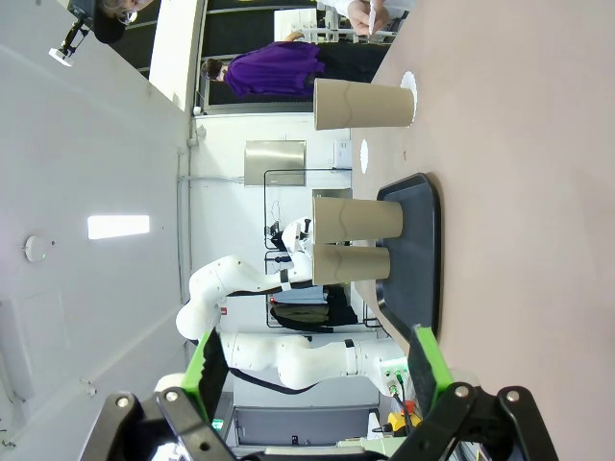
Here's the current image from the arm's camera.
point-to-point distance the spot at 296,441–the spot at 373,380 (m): 4.32
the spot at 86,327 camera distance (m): 2.12
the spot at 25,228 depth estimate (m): 1.51
